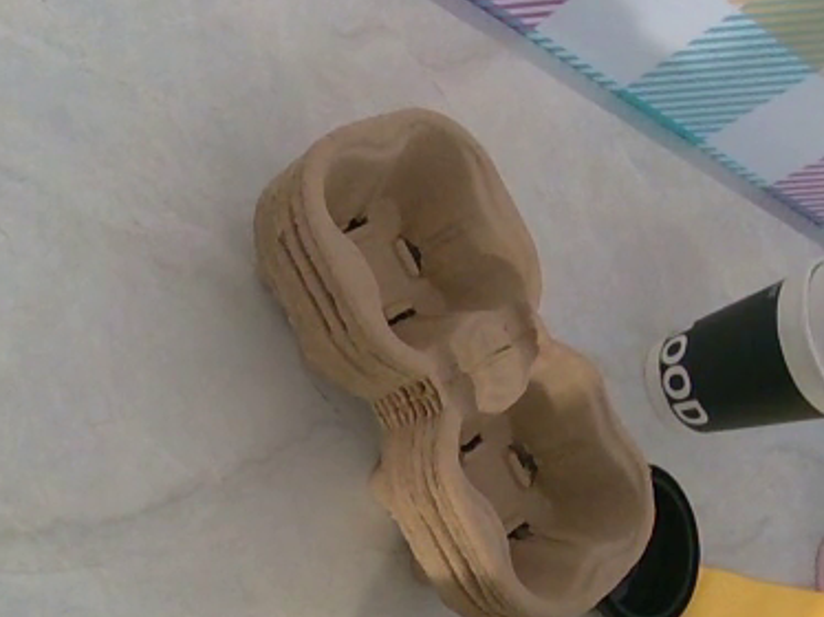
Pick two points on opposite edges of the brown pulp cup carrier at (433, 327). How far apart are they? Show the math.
True span: about 21.1 cm
Edges: (331, 133), (583, 613)
Span in the image = sqrt((583 - 331)^2 + (613 - 133)^2) = 542 px
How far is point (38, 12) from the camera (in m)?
0.359
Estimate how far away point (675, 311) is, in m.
0.562
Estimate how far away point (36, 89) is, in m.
0.351
